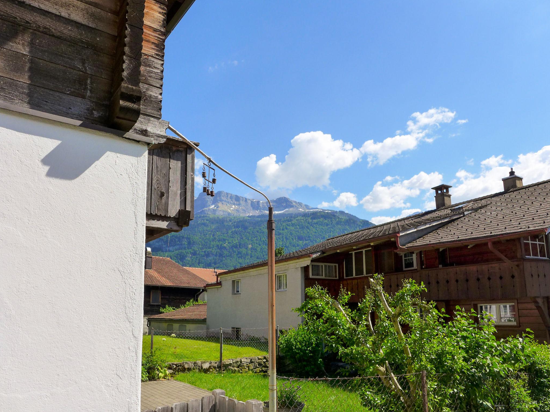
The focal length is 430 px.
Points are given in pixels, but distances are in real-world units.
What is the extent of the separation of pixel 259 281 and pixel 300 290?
373 centimetres

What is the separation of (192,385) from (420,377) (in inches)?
307

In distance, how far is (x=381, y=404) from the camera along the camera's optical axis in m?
6.46

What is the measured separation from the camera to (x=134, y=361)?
3.92 m

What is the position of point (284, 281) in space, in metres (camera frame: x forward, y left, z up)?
(22.25, -0.47, -3.94)

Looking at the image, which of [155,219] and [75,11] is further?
[155,219]

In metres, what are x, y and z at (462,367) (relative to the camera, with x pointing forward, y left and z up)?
(6.34, -2.79, -2.42)

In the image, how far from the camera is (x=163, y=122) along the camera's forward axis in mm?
4593

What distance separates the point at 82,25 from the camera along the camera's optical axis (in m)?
4.29

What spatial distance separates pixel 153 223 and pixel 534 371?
7.21 meters

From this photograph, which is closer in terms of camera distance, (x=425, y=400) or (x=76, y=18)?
(x=76, y=18)

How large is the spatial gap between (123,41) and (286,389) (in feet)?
26.0

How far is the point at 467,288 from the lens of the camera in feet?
51.1

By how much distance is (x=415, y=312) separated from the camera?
7594 mm

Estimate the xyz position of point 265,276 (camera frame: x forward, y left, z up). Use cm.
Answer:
(2322, 54, -386)

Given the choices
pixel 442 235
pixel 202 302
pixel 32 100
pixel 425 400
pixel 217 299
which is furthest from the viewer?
pixel 202 302

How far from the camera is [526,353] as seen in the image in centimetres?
709

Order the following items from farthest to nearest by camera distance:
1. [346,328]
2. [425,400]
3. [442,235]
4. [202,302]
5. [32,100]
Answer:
[202,302] > [442,235] > [346,328] > [425,400] > [32,100]

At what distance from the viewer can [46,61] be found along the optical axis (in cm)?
400

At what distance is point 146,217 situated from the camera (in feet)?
21.8

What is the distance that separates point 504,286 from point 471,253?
2.42m

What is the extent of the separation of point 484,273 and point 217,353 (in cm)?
1077

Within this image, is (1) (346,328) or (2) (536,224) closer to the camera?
(1) (346,328)
